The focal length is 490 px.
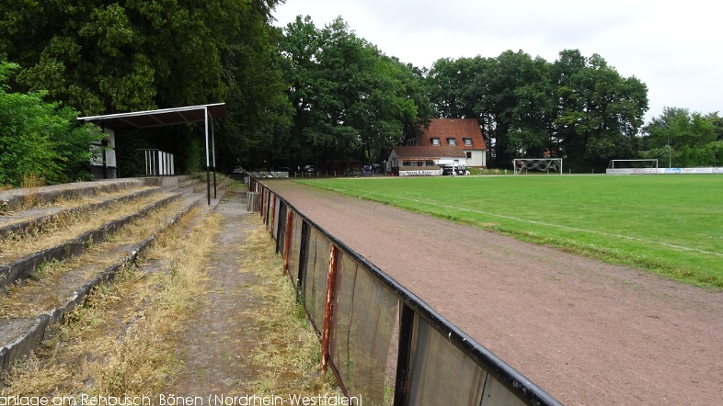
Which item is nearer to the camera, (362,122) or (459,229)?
(459,229)

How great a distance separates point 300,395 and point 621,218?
13.8 m

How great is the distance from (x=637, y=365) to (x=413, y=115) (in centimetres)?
6868

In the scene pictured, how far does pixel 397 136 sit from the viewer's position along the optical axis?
210 ft

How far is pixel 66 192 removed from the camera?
8722 mm

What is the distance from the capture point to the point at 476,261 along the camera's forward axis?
875cm

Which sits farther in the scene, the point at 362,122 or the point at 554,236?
the point at 362,122

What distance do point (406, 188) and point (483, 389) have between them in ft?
102

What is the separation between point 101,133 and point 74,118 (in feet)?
4.26

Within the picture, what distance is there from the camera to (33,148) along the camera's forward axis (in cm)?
998

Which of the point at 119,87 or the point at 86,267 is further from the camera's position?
the point at 119,87

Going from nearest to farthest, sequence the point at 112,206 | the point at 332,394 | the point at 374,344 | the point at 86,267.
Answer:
1. the point at 374,344
2. the point at 332,394
3. the point at 86,267
4. the point at 112,206

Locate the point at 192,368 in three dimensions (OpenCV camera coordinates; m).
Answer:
(-1.41, 1.39, 4.09)

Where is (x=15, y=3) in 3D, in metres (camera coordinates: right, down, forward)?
(-12.62, -7.30, 17.78)

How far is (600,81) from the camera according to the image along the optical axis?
74.8 meters

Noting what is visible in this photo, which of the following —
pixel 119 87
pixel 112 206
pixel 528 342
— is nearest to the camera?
pixel 528 342

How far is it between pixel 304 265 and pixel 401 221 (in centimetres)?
917

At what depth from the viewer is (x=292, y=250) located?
699 cm

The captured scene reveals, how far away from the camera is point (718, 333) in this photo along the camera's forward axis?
509 centimetres

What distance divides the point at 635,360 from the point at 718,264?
518 centimetres

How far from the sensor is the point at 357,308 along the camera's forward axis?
11.1 feet

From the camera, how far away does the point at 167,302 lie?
551cm

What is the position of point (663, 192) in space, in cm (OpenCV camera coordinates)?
(1573, -55, 2511)
